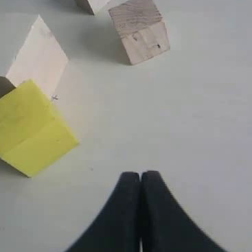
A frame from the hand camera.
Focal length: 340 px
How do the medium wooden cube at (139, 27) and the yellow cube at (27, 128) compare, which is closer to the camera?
yellow cube

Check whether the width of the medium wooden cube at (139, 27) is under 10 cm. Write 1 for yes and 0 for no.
1

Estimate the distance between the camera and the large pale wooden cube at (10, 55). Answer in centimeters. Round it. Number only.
33

